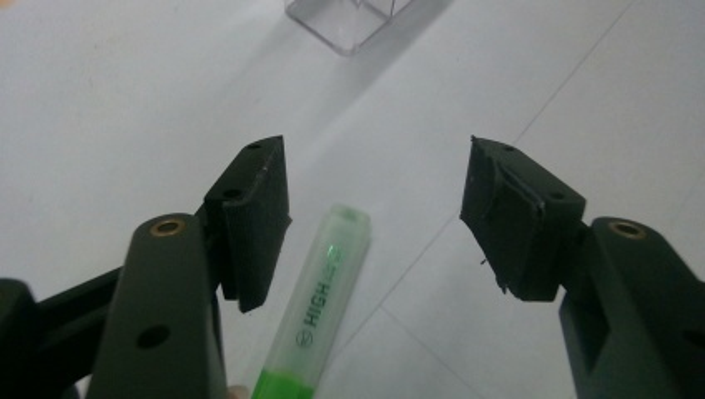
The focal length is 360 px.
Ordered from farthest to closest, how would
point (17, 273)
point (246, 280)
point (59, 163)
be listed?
point (59, 163) → point (17, 273) → point (246, 280)

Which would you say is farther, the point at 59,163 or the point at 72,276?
the point at 59,163

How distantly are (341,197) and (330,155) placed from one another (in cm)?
2.6

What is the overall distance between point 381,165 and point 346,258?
2.35 inches

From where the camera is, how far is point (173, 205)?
0.617 feet

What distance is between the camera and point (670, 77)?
0.755ft

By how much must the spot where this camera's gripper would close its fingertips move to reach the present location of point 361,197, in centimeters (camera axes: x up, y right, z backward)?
(-0.3, 0.0, -8.7)

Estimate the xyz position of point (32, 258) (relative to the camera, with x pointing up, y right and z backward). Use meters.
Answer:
(-0.029, -0.157, -0.176)

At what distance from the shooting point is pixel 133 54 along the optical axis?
0.728ft

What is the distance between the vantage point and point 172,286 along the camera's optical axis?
0.062 meters

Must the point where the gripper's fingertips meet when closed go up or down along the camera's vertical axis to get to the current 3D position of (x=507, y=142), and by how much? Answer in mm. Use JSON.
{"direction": "up", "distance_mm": 29}

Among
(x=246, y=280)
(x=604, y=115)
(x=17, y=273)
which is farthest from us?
(x=604, y=115)

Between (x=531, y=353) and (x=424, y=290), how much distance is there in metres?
0.057

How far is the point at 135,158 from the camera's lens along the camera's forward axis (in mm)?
197

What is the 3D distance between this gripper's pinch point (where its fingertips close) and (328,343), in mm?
87

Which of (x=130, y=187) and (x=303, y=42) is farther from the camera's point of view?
(x=303, y=42)

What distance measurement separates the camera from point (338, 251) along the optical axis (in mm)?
169

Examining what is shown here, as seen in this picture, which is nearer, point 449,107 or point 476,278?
point 476,278

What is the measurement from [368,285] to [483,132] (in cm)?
11.1

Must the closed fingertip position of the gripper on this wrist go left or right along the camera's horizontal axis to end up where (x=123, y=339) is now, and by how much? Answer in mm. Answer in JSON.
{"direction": "left", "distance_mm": 38}

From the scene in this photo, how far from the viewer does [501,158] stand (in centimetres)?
9.8

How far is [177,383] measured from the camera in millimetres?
47

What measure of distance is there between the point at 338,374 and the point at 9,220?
0.598 ft

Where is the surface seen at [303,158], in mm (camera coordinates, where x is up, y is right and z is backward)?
(23, -27, -201)

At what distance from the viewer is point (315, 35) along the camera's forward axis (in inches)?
9.07

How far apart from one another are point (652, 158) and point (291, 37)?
22.9 cm

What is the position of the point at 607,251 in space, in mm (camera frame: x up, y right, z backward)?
(-10, 50, -70)
